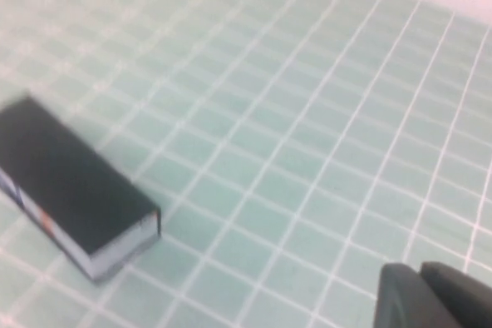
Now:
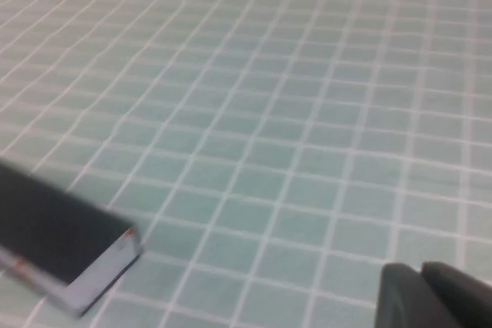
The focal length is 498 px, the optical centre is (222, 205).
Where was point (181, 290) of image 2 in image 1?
[192, 281]
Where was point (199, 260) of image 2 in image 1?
[212, 256]
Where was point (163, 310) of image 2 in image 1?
[172, 298]
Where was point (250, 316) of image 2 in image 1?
[251, 322]
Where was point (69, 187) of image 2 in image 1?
[101, 145]
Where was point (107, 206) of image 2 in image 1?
[135, 175]
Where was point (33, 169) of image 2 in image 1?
[68, 116]
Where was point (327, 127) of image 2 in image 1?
[355, 146]
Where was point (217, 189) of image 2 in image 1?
[241, 185]
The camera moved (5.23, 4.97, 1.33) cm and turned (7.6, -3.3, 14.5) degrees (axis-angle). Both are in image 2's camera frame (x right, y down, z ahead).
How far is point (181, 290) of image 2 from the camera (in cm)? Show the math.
In image 1: (192, 281)
Lens distortion: small
Without the rotation = (192, 281) rotated by (-7.6, 3.3, -14.5) degrees = (249, 351)
Parallax in x = 249 - 181 = 68 px
Pixels from centre = 249 - 222 = 27 px
Depth = (focal length · move right - pixels from centre · move ahead) / parallax = (498 · 5.23 - 27 · 1.33) / 68 = (2604.54 - 35.91) / 68 = 2568.63 / 68 = 37.8 cm
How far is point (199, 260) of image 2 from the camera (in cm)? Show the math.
In image 1: (212, 256)
Lens distortion: small
Without the rotation = (212, 256) rotated by (-7.6, 3.3, -14.5) degrees = (262, 321)
Parallax in x = 262 - 199 = 63 px
Pixels from centre = 262 - 222 = 40 px
Depth = (focal length · move right - pixels from centre · move ahead) / parallax = (498 · 5.23 - 40 · 1.33) / 63 = (2604.54 - 53.2) / 63 = 2551.34 / 63 = 40.5 cm
